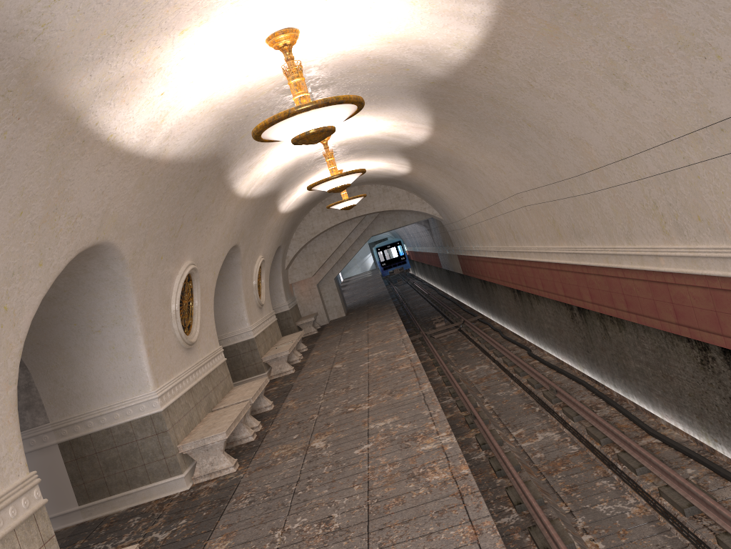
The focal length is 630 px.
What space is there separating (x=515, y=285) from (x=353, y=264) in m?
44.7

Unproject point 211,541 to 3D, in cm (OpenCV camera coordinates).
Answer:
(-137, 237, 562)

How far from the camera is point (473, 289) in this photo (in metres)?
20.2

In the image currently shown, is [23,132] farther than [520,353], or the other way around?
[520,353]

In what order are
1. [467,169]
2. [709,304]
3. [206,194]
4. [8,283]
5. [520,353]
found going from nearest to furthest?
[8,283]
[709,304]
[206,194]
[467,169]
[520,353]

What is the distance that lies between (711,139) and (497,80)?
8.13 ft

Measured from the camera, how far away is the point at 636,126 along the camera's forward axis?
532 centimetres

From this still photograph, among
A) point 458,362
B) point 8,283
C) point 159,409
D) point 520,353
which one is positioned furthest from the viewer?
point 458,362

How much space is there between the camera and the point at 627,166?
235 inches

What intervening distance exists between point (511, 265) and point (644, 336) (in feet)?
18.6

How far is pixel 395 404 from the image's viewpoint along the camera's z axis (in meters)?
8.27

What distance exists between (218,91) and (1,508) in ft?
12.6

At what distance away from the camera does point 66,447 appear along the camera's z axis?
7.42 meters

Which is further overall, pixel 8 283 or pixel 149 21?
pixel 8 283

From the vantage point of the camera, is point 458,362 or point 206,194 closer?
point 206,194

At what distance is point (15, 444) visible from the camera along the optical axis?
457 cm

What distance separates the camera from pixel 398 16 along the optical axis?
5.37m

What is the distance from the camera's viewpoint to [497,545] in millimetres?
4065

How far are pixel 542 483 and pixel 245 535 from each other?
3.60m

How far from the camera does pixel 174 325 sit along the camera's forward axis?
8464mm

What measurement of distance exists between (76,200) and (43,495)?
423 centimetres

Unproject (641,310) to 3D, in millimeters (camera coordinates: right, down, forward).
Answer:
(3097, 405, 7106)

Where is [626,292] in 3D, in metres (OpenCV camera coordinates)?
(3.04, 0.20, 7.37)
